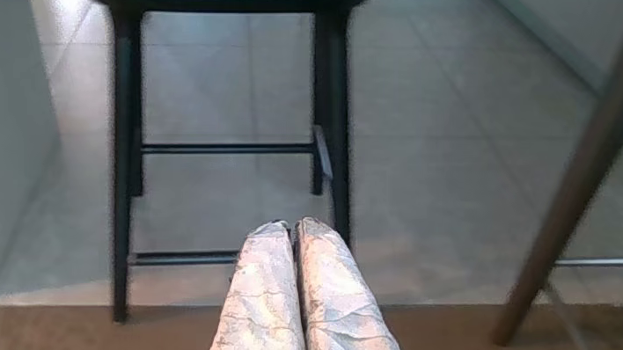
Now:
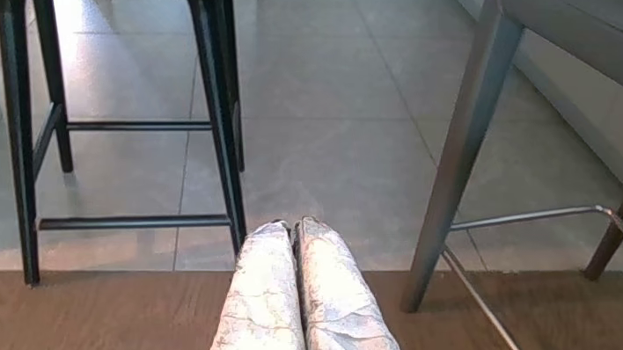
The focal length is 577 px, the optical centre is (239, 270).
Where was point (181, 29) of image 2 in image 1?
[230, 41]
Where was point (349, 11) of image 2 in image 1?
[400, 21]
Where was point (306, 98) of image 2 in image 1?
[372, 115]
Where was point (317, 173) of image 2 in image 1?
[398, 196]
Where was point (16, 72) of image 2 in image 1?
[127, 103]
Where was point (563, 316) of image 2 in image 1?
out of view
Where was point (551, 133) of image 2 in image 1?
out of view
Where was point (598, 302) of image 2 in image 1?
out of view
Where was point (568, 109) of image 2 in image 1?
out of view
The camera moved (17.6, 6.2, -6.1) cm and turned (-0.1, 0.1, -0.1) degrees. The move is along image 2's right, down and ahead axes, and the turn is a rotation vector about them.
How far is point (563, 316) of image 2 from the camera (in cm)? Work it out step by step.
In image 1: out of view, so can't triangulate
Estimated depth ≈ 103.8 cm
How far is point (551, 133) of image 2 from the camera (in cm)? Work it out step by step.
In image 1: out of view, so can't triangulate
Estimated depth ≈ 149.1 cm
